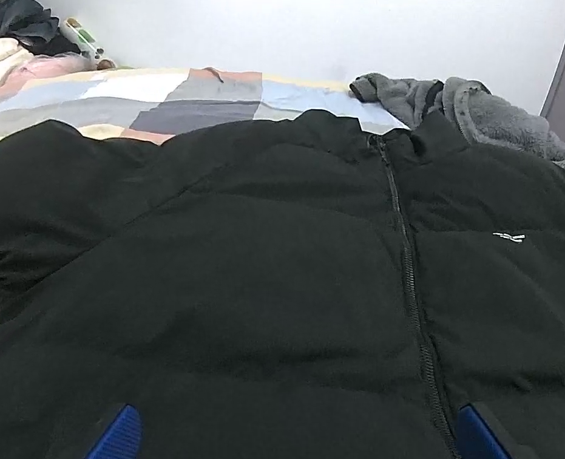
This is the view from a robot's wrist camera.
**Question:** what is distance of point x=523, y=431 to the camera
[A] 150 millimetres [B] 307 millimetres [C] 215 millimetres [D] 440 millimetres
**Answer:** A

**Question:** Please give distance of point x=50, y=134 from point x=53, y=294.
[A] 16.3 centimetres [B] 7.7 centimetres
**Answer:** A

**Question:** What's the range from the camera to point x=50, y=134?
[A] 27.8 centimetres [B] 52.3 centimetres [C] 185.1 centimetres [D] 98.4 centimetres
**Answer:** A

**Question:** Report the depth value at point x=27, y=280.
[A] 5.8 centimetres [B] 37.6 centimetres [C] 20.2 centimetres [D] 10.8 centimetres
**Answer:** C

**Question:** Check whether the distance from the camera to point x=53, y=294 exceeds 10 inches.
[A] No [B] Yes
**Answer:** A

